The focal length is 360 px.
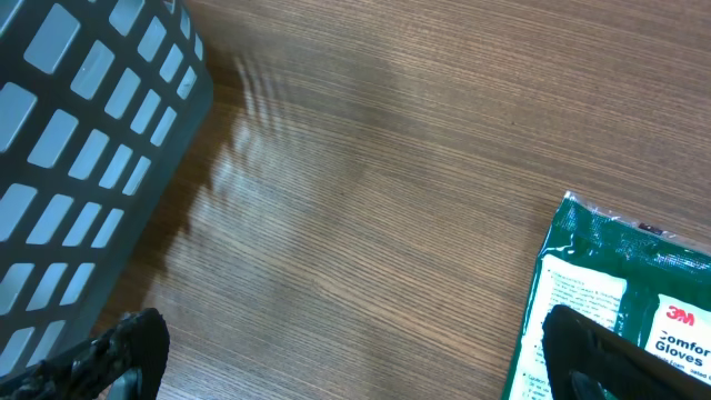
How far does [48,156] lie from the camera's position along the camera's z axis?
0.16 metres

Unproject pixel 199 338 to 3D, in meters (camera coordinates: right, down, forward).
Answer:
(-0.113, 0.098, 0.256)

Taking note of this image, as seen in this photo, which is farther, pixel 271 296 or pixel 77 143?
pixel 271 296

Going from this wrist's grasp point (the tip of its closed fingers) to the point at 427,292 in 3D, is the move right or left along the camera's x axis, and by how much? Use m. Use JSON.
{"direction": "right", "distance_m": 0.050}

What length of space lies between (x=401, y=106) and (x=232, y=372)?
9.16 inches

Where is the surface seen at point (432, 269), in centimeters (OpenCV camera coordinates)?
(5.3, 4.8, 25.5)

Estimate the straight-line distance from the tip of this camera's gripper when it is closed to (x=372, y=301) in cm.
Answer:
16.2

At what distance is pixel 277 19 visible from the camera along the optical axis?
0.32m

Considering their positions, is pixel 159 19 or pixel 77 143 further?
pixel 159 19

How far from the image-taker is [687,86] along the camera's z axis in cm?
27.3

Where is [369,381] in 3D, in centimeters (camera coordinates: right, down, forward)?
(0.8, 12.1, 24.1)

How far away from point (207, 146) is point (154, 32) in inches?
4.09

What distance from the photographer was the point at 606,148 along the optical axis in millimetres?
266

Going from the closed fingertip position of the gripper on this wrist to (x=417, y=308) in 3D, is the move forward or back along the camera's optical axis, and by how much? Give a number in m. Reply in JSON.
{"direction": "forward", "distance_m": 0.154}

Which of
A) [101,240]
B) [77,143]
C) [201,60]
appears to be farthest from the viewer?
[201,60]

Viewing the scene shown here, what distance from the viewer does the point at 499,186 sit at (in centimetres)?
26.5

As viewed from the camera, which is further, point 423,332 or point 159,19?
point 423,332

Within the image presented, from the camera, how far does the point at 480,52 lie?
0.960ft

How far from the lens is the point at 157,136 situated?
23.6 centimetres

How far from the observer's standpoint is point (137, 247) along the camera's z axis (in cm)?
27.6

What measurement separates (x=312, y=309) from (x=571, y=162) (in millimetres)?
217

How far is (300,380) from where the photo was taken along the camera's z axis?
0.24 metres

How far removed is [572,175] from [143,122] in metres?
0.29

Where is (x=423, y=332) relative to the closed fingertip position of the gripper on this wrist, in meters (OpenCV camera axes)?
(0.046, 0.056, 0.150)

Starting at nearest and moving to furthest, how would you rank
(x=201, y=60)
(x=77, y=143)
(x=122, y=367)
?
(x=122, y=367)
(x=77, y=143)
(x=201, y=60)

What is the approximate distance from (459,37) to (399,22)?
0.05 m

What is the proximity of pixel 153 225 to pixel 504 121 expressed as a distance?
11.16 inches
